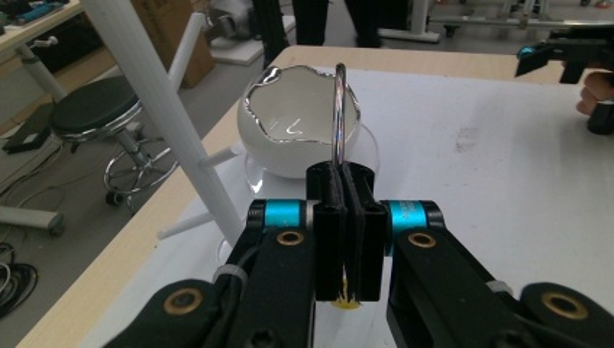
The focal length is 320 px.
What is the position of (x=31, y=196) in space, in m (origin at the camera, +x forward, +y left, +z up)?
(1.429, 1.266, -0.102)

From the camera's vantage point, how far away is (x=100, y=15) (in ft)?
0.478

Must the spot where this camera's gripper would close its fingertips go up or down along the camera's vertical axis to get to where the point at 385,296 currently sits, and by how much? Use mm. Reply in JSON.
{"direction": "down", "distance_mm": 99}

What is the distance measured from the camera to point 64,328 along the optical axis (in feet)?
1.012

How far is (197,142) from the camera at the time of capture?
21.3cm

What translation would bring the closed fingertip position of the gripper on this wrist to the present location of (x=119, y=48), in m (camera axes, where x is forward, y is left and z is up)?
(0.045, 0.105, 0.071)

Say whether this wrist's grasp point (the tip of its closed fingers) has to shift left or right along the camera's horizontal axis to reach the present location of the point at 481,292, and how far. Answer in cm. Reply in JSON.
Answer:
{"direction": "right", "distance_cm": 2.1}

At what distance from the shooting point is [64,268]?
3.719 ft

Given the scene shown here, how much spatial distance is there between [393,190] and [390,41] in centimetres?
193.4

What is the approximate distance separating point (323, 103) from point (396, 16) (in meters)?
1.923

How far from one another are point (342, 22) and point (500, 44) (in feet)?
3.371

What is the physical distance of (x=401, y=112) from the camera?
1.465 feet

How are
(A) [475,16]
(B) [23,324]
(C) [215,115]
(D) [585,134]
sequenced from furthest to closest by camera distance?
(A) [475,16] → (C) [215,115] → (B) [23,324] → (D) [585,134]

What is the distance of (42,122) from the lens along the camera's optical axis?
1.757 m

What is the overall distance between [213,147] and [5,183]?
1.684 metres

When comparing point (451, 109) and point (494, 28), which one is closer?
point (451, 109)

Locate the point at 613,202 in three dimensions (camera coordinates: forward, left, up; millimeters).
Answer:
(303, -297, -27)

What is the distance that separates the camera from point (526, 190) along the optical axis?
12.85 inches

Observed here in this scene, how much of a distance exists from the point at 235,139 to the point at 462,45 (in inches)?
71.69

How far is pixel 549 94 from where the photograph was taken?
1.395ft

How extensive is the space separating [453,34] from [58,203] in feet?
7.541

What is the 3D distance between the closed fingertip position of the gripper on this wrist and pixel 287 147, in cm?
18.8

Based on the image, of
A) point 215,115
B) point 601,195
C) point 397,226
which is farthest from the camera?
point 215,115

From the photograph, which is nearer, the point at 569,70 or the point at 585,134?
the point at 569,70

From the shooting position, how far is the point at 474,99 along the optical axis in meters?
0.443

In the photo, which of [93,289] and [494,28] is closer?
[93,289]

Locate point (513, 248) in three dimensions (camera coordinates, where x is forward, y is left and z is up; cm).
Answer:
(28.6, -18.9, -6.8)
